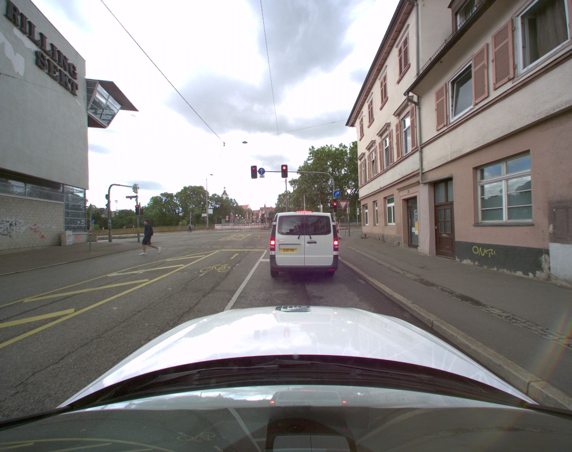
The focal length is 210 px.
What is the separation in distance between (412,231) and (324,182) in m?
35.5

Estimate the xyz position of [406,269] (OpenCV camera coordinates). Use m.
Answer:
(3.66, 1.38, 6.72)

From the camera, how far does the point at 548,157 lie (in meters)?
4.83

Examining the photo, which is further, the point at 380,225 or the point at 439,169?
the point at 380,225

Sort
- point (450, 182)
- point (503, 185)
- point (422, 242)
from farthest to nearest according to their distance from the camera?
point (422, 242) → point (450, 182) → point (503, 185)

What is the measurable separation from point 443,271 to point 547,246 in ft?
7.05

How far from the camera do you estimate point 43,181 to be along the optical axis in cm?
1518

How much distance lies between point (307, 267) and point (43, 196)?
67.7ft

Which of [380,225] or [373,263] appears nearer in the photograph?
[373,263]

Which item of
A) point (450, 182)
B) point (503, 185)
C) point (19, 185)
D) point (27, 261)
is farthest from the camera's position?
point (19, 185)

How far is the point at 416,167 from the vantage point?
32.2 ft

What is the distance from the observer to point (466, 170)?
23.2 feet

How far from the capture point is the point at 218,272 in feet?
22.1

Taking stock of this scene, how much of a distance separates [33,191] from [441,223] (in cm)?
2433

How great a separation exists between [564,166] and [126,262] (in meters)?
13.7

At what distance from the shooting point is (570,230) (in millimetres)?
4487

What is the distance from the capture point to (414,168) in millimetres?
10002

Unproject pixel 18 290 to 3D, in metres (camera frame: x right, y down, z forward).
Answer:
(-6.71, 1.62, 5.30)

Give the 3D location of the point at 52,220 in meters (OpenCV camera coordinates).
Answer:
(-17.56, -0.34, 15.82)

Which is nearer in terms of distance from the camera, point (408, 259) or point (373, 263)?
point (373, 263)

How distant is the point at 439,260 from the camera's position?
7714 millimetres

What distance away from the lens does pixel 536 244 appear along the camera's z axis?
5119mm

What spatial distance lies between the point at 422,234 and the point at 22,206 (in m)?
23.4
